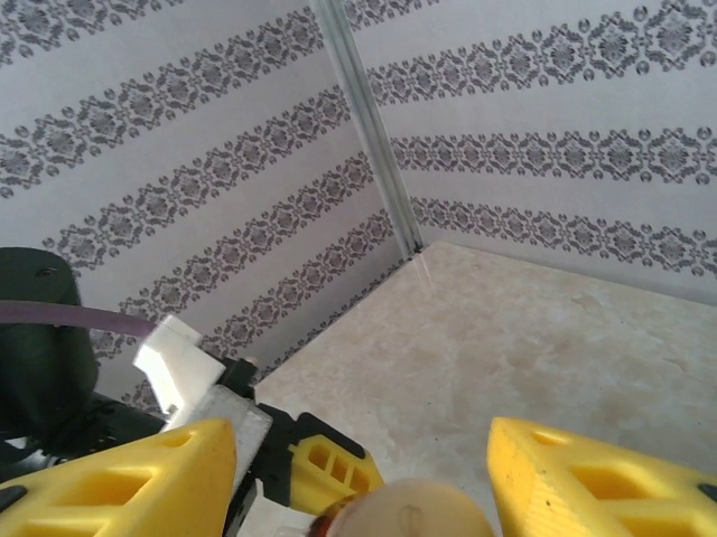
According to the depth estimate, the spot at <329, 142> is 836 mm from the camera.
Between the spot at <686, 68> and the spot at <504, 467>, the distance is 551 mm.
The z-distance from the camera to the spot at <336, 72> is 809 mm.
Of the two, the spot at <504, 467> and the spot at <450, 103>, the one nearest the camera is the spot at <504, 467>.
